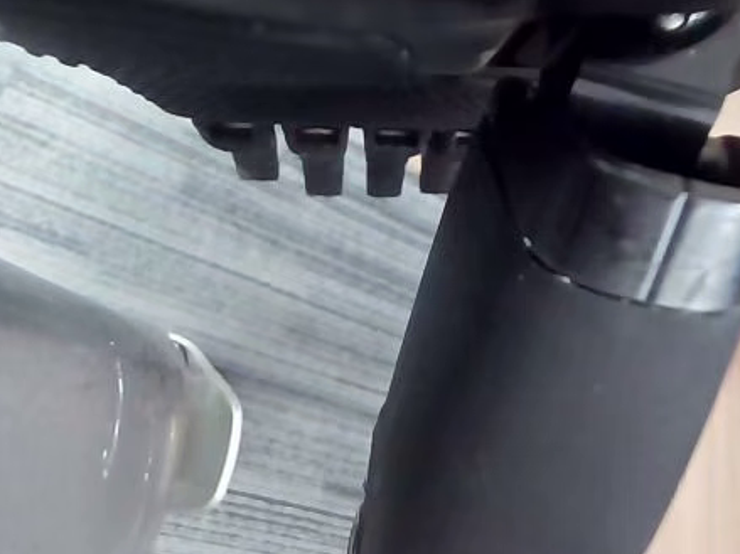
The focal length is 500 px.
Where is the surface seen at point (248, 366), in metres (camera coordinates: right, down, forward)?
(-0.116, 0.085, 0.484)

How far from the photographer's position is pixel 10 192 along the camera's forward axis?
43.7 cm

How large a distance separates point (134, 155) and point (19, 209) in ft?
0.339

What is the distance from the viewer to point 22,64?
45.9cm

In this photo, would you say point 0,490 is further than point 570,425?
Yes

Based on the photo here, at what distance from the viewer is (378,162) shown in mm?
123

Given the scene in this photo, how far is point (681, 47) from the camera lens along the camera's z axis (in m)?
0.048

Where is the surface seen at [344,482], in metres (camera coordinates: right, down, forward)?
(-0.025, 0.203, 0.498)

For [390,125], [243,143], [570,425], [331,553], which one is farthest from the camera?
[331,553]

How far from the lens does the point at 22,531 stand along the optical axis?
4.12 inches

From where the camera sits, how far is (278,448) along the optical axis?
48.0cm

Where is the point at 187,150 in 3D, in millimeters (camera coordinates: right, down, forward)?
(-181, -125, 503)

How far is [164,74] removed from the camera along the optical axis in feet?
0.217

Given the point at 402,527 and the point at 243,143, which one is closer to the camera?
the point at 402,527

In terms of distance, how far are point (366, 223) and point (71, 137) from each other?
0.292 metres

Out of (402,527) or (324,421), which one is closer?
(402,527)

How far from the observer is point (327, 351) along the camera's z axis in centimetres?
51.9

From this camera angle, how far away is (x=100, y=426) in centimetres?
13.1

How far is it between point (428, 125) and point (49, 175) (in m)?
0.464

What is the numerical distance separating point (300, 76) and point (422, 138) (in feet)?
0.177

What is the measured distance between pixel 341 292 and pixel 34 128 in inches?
12.33

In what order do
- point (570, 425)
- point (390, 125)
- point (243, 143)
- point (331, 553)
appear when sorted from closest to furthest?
point (570, 425) < point (390, 125) < point (243, 143) < point (331, 553)

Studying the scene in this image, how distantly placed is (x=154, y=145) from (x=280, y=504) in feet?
1.184
